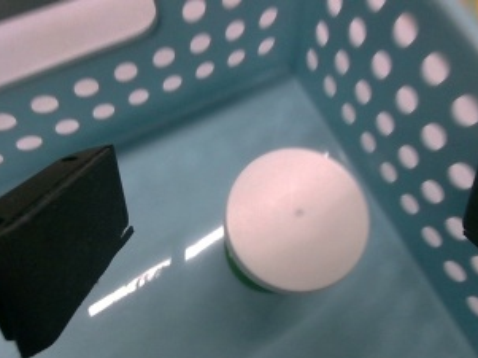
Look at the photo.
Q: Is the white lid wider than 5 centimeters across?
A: No.
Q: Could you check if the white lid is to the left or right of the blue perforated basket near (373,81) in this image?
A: Left.
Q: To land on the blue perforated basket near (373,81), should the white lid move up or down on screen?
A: Up.
